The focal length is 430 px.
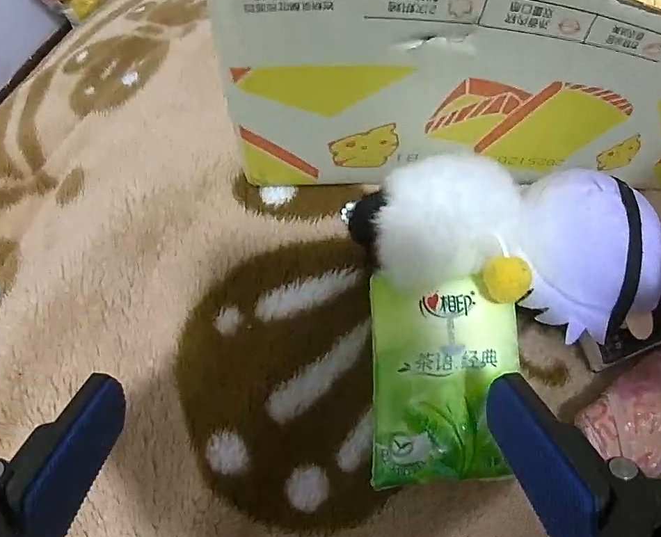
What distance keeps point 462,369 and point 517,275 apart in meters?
0.036

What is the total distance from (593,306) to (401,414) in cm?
7.5

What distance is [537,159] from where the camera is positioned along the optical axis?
0.176 m

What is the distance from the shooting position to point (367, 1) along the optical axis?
10.5 centimetres

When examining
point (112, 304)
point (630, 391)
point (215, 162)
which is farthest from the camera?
point (215, 162)

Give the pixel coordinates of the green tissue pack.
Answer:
(438, 385)

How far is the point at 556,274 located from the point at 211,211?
14.7 centimetres

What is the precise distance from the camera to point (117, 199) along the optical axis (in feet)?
0.645

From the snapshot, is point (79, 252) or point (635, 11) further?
point (79, 252)

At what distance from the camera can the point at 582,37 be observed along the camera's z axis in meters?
0.111

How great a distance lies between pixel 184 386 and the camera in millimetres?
162

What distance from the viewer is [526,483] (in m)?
0.084

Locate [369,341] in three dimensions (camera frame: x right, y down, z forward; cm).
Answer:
(1.6, 2.9, 17.1)

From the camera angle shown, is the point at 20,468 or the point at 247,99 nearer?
the point at 20,468

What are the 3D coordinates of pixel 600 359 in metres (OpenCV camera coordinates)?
(0.113, 0.039, 0.150)

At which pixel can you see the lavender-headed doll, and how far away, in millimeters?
(604, 252), 124 millimeters

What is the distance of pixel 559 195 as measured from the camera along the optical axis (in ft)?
0.453

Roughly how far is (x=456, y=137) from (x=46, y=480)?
6.82 inches

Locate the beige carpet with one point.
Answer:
(118, 230)

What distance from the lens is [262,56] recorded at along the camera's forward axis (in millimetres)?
123

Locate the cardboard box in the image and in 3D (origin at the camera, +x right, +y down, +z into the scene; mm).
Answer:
(453, 106), at (46, -59, 147)

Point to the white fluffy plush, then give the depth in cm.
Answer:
(444, 225), 13.5 cm
